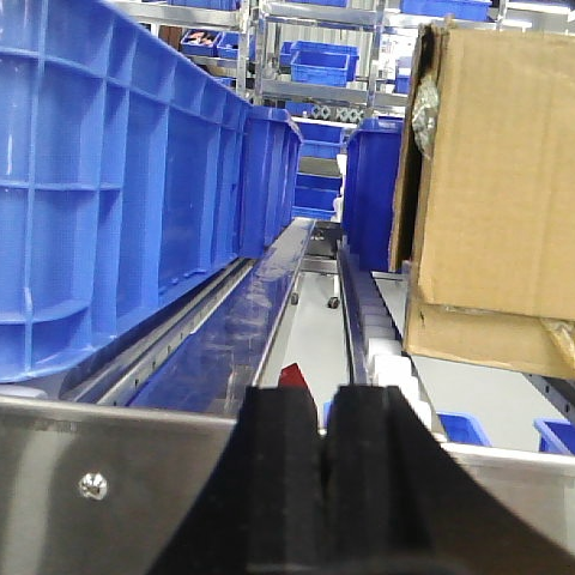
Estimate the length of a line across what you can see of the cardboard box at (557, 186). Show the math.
Physical size ≈ 19.1 cm
Endpoints: (542, 375), (569, 36)
Apparent size = √((569 − 542)² + (375 − 36)²) = 340 px
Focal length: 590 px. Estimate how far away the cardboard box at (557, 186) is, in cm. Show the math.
Depth = focal length × physical size / apparent size = 590 × 19.1 / 340 = 33.1 cm
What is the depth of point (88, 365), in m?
0.279
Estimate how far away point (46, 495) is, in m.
0.181
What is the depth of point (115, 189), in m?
0.284
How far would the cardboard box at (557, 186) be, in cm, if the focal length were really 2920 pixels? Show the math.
Depth = focal length × physical size / apparent size = 2920 × 19.1 / 340 = 164.0 cm
